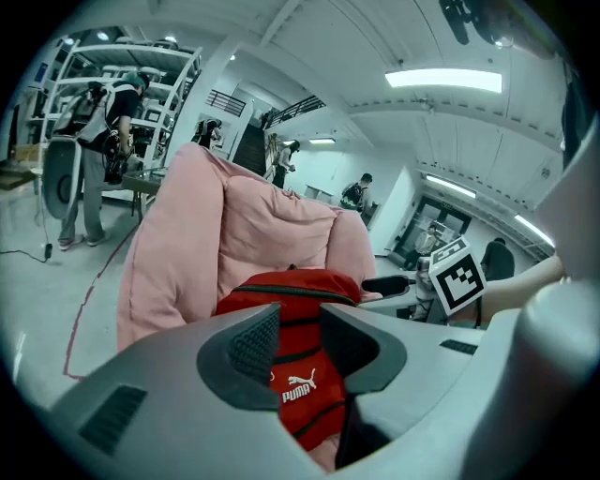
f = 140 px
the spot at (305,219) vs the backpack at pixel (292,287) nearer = backpack at pixel (292,287)
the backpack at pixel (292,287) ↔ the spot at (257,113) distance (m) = 7.8
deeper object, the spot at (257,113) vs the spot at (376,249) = spot at (257,113)
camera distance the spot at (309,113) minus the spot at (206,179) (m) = 2.9
